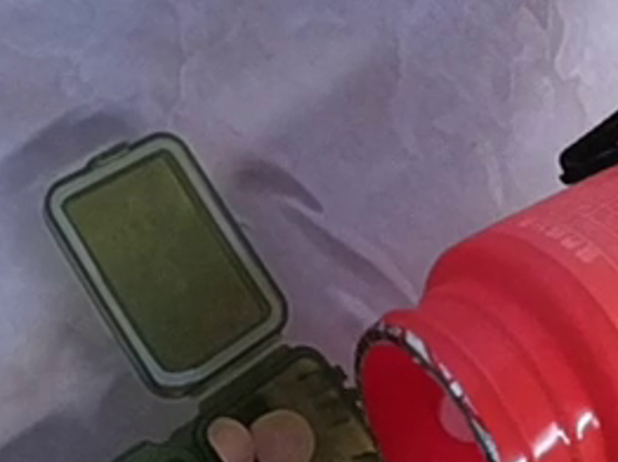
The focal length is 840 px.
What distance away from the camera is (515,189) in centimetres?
20.9

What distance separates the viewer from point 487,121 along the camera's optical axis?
213 mm

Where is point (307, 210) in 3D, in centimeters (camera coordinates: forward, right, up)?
(17.7, 0.0, 0.4)

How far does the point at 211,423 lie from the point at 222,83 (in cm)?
7.9

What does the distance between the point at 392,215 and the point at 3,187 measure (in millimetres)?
85

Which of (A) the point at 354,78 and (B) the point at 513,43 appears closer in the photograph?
(A) the point at 354,78

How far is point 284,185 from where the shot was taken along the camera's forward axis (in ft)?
0.578

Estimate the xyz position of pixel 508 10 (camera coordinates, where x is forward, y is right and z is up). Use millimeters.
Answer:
(234, 60, 63)

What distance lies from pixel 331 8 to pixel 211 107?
0.156 feet

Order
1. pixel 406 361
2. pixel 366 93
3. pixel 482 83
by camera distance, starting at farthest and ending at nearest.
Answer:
pixel 482 83 → pixel 366 93 → pixel 406 361

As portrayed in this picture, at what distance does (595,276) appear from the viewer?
4.12 inches

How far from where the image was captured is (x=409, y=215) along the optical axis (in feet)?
0.622

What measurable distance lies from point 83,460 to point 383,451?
5.1 cm

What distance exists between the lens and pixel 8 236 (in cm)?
14.4

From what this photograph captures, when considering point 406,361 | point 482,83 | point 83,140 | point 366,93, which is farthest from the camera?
point 482,83

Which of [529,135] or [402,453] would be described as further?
[529,135]

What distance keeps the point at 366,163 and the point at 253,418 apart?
7.5 cm

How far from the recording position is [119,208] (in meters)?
0.136

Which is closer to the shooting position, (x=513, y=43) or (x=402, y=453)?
(x=402, y=453)

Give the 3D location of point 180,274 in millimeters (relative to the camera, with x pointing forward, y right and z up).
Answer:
(137, -21, -7)

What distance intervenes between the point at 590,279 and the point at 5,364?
9.6 centimetres

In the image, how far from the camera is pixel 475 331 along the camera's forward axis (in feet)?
0.351

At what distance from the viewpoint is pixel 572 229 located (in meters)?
0.111
